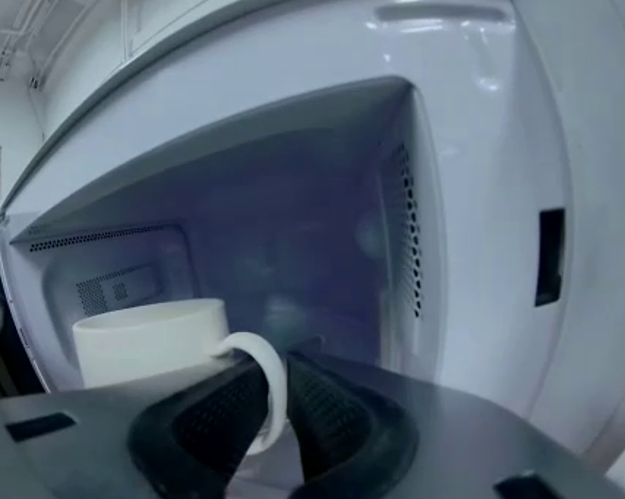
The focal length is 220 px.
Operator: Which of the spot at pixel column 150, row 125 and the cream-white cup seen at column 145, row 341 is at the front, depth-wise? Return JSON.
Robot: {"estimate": "spot at pixel column 150, row 125"}
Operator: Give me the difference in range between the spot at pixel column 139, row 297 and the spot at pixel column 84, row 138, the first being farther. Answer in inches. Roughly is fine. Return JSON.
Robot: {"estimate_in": 8}
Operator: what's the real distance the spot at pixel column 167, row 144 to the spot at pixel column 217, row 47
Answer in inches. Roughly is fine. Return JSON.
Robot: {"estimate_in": 1}
